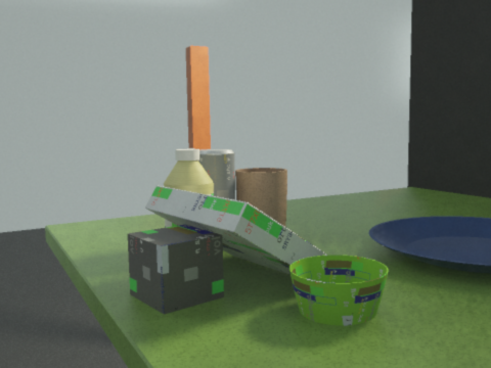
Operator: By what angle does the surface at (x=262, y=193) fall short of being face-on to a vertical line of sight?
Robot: 88 degrees.
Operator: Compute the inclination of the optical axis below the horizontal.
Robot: 7 degrees.
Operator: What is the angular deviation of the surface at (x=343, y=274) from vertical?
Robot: 13 degrees.
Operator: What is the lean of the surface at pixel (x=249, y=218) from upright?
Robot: 0 degrees.
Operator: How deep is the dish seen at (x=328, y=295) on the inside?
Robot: 4 cm.
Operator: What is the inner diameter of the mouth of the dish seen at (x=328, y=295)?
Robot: 9 cm.
